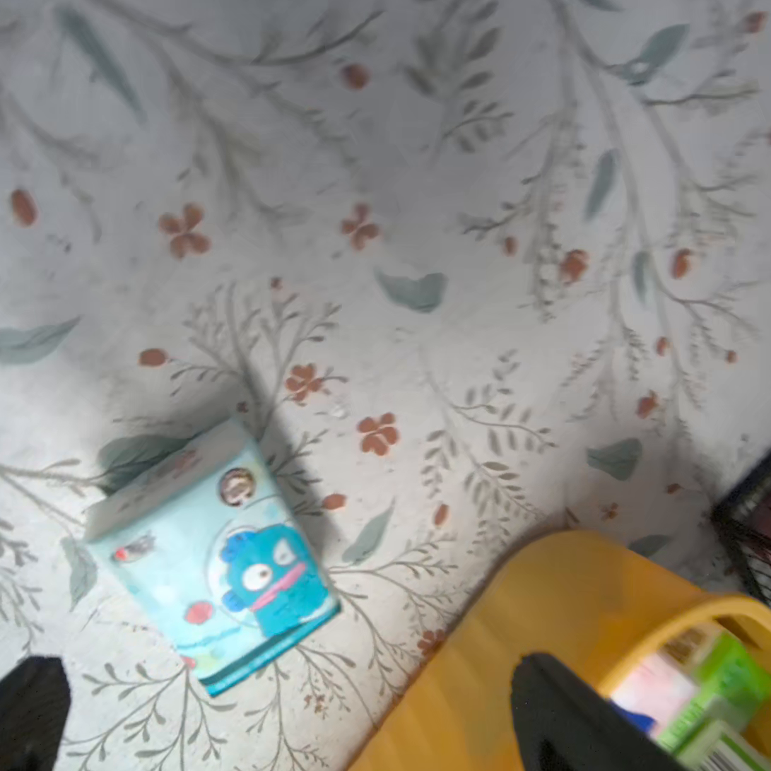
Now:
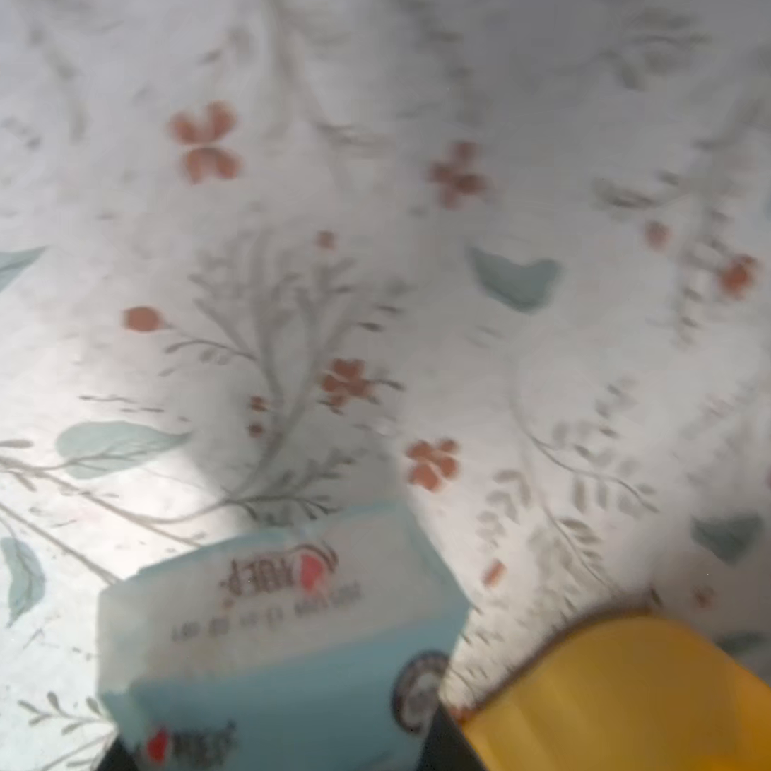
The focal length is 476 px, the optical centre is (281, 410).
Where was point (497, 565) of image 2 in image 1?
[443, 507]
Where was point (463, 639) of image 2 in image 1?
[428, 573]
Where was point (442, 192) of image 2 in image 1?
[351, 239]
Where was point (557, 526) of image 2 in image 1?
[482, 469]
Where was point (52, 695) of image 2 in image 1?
[109, 665]
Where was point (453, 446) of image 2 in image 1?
[392, 419]
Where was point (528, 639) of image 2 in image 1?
[479, 565]
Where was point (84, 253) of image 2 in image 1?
[107, 317]
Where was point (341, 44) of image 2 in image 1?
[268, 154]
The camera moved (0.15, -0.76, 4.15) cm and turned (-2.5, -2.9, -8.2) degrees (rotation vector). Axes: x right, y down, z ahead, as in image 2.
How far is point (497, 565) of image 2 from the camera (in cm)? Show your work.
In image 1: (443, 507)
Lens distortion: small, but non-square pixels can throw off triangulation
Estimated depth ≈ 15.1 cm
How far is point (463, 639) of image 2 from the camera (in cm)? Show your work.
In image 1: (428, 573)
Lens distortion: small, but non-square pixels can throw off triangulation
Estimated depth ≈ 16.2 cm
